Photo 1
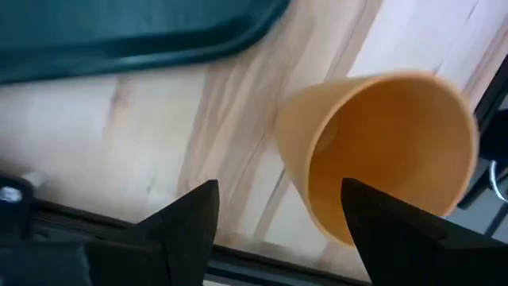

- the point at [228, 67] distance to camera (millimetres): 178
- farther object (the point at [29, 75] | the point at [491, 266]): point at [29, 75]
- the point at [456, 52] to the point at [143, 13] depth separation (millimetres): 51
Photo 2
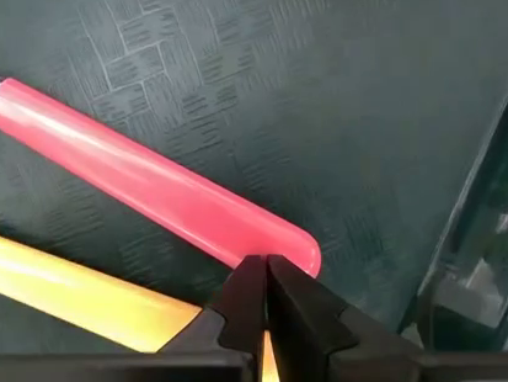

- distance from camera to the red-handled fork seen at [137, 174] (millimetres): 104
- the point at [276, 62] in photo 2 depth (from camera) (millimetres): 115
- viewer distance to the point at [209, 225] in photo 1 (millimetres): 88
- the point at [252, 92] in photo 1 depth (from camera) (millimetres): 186
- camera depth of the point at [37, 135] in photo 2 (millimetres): 101
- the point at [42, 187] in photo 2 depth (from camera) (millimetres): 108
